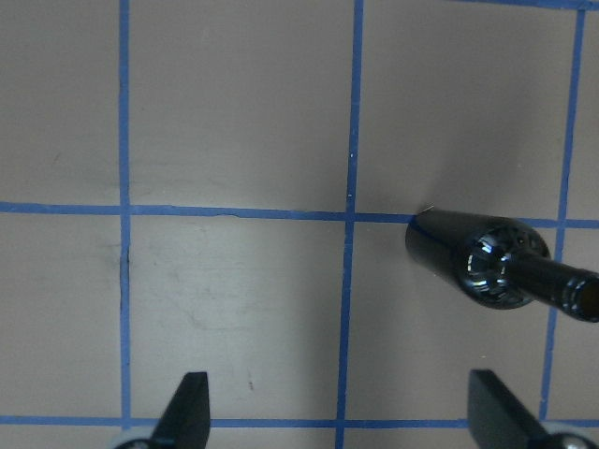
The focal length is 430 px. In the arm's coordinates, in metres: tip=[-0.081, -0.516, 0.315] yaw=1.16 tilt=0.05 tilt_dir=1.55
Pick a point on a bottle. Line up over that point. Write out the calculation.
Bottle: pixel (491, 256)
Spot straight below the gripper: (300, 253)
Error right in the picture ≈ 0.134 m
Error up in the picture ≈ 0.019 m
Picture right, in the arm's axes = (cos(yaw), sin(yaw)) = (cos(1.16), sin(1.16)) = (0.399, 0.917)
Picture up, in the arm's axes = (-sin(yaw), cos(yaw)) = (-0.917, 0.399)
Move = error right · picture right + error up · picture up = 0.134 · (0.399, 0.917) + 0.019 · (-0.917, 0.399) = (0.036, 0.130) m
Goal = tip + move = (-0.081, -0.516) + (0.036, 0.130) = (-0.045, -0.386) m
Distance to move = √(0.036² + 0.130²) = 0.135 m
Already lined up (within 0.02 m)? 0.135 ≥ 0.02, so no
